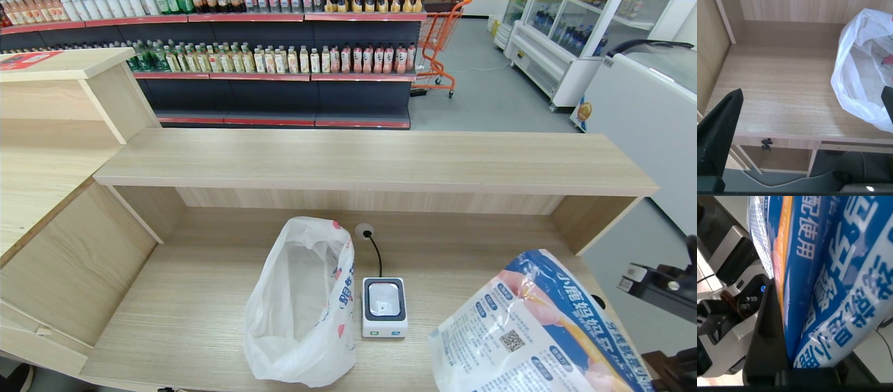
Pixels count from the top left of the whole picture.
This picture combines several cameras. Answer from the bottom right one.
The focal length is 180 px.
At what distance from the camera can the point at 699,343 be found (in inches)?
18.81

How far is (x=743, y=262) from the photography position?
52.4 centimetres

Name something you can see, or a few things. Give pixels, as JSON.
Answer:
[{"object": "pouch", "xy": [838, 250]}]

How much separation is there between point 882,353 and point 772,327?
99.4 centimetres

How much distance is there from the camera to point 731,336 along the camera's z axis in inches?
17.02

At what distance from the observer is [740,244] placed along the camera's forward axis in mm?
510

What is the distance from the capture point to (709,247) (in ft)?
1.84

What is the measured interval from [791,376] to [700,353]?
20.25 inches

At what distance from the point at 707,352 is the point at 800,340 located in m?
0.49

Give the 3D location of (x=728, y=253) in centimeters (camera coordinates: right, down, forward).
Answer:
(-20.2, -12.5, 52.4)

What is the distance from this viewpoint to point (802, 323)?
6.8cm

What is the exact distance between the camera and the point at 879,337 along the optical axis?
943mm

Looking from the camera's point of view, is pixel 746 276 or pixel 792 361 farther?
pixel 746 276

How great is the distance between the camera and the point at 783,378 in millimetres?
62

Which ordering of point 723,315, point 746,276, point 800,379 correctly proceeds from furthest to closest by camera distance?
1. point 746,276
2. point 723,315
3. point 800,379

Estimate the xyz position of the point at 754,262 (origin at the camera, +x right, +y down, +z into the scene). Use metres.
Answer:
(-0.116, -0.092, 0.507)

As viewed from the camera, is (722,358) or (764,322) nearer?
(764,322)
